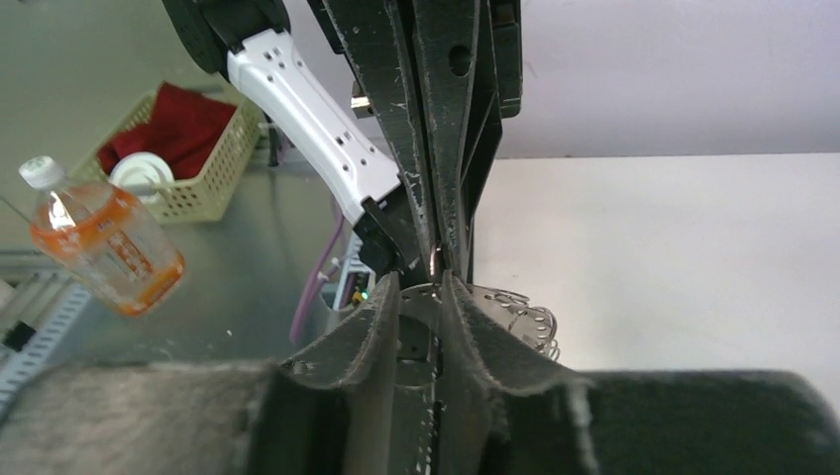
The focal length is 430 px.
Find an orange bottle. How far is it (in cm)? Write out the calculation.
Position in the image: (94, 228)
Edge pixels: (64, 266), (127, 192)
Apparent size = sqrt((127 - 64)^2 + (266 - 192)^2) = 97 px
Actual size ≈ 9.7 cm
Depth = focal length * actual size / apparent size = 430 * 9.7 / 97 = 43.0 cm
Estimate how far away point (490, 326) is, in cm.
9.8
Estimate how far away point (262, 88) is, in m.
0.40
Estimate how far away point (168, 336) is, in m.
0.50
